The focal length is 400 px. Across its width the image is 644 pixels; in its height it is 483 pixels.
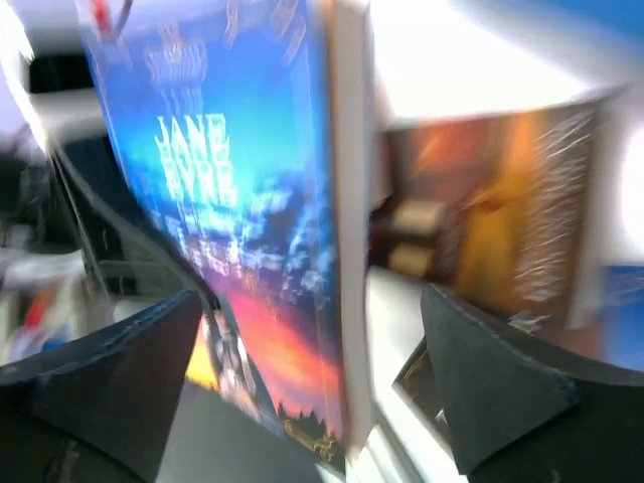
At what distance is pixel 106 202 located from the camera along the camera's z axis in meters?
0.223

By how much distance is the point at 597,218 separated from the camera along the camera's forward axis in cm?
21.9

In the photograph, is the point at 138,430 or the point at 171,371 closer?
the point at 138,430

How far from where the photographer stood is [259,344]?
195 millimetres

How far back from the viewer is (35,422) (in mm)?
65

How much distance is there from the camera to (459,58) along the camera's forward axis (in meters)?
0.311

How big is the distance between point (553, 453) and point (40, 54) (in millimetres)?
275

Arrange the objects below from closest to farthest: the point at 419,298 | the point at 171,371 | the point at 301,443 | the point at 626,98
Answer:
the point at 171,371
the point at 301,443
the point at 626,98
the point at 419,298

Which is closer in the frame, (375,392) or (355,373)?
(355,373)

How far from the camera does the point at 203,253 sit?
7.81 inches

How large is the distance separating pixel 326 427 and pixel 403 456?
0.603ft

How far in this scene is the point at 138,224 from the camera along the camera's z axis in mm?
225

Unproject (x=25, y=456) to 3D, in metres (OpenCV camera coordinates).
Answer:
(-0.049, 0.035, 0.064)

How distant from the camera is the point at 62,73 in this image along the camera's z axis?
0.220 metres

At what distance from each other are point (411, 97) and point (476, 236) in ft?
0.480

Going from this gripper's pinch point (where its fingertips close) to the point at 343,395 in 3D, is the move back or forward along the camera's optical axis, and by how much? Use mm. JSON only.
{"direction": "forward", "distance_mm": 25}

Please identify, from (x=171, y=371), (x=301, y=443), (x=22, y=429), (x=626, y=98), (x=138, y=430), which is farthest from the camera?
(x=626, y=98)

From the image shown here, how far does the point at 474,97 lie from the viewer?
30.0 centimetres

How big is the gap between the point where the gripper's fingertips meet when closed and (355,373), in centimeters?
4.9

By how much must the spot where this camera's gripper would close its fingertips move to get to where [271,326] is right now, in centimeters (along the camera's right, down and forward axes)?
(-1.9, 1.9, 3.5)

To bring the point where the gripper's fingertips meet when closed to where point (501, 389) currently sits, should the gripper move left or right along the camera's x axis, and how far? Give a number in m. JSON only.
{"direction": "right", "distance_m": 0.043}

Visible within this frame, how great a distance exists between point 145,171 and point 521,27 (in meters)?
0.269

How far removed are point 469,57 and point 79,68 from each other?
0.268 m

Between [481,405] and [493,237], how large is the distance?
0.185 m

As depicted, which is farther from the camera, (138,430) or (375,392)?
(375,392)

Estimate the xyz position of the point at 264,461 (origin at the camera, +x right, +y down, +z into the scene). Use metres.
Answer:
(-0.069, 0.252, 0.459)

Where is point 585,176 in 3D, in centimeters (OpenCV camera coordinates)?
(14.5, -3.8, 21.8)
